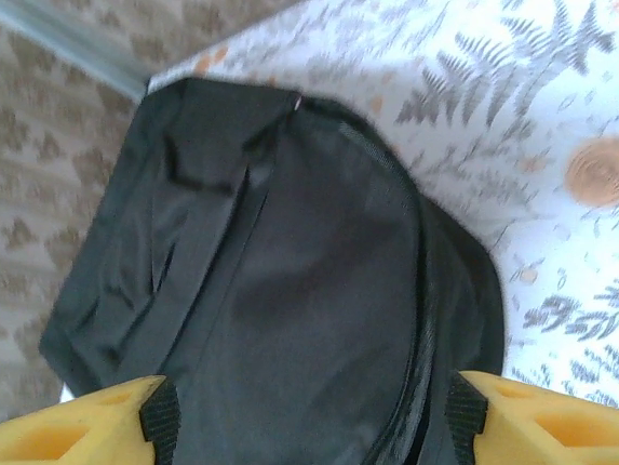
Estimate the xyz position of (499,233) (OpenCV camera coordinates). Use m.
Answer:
(0.128, 0.000, 0.285)

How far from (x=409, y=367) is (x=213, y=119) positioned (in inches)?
10.90

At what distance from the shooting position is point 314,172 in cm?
27.2

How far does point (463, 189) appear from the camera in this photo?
0.309m

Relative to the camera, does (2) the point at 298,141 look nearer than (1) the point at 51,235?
Yes

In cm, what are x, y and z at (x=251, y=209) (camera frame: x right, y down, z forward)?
(-4.1, -1.6, 29.3)

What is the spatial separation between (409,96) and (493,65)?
0.227 feet

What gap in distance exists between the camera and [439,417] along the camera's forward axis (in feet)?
0.570

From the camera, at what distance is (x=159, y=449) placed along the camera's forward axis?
0.083 m

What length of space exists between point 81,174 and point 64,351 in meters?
0.389

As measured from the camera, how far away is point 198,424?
0.849 feet

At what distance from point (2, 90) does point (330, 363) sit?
26.43 inches

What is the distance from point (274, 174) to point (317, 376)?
142 millimetres

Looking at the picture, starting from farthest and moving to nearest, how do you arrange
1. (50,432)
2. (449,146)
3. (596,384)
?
(449,146)
(596,384)
(50,432)

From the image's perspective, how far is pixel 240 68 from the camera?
0.548 m

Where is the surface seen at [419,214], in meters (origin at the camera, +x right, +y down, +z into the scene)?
(0.055, -0.009, 0.210)

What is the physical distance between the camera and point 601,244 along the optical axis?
247 millimetres

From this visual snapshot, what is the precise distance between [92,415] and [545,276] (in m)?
0.262

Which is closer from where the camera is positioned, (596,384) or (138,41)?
(596,384)

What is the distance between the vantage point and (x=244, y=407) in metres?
0.232

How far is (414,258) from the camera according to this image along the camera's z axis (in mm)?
196

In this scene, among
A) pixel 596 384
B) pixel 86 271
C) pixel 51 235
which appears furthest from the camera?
pixel 51 235

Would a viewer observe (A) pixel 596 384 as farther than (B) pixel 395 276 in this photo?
Yes
